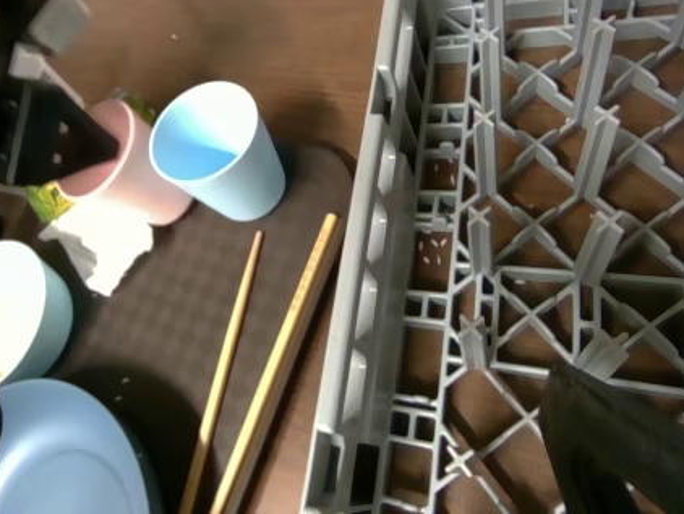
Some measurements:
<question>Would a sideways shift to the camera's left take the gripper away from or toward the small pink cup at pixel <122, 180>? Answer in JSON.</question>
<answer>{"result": "toward"}</answer>
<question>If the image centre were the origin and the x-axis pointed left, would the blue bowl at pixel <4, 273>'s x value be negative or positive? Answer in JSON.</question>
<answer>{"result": "positive"}</answer>
